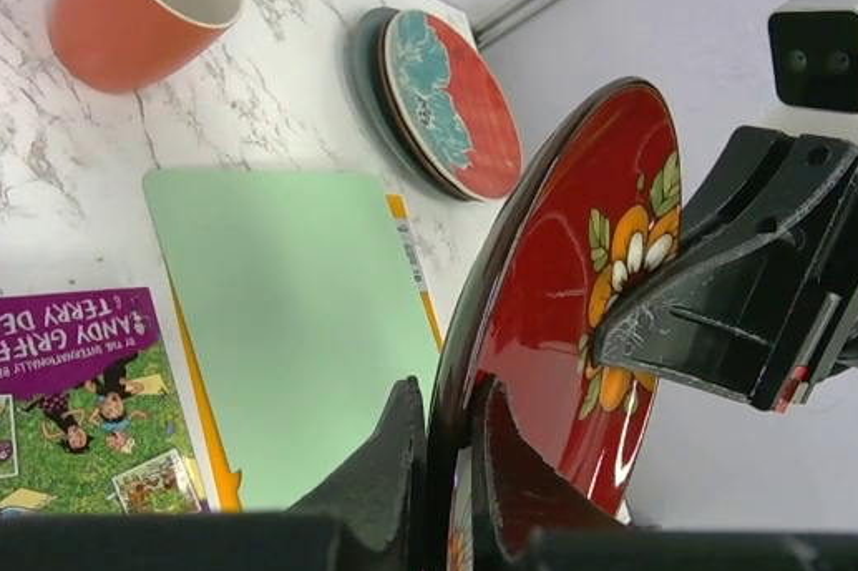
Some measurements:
How far am I from the green board at column 286, row 263, measured at the fingertips?
=> 0.360 metres
From where this photo was taken, how far away is the orange cup at column 123, row 22?
=> 0.354 metres
How far back from the lens is the purple book at column 48, row 404?
=> 0.313 metres
Relative to my fingertips, how far to the side is the orange cup at column 123, row 22?
=> 0.182 metres to the left
How far left or right should I steer the arm to line up with the purple book at column 48, row 404?
=> 0.198 metres to the left
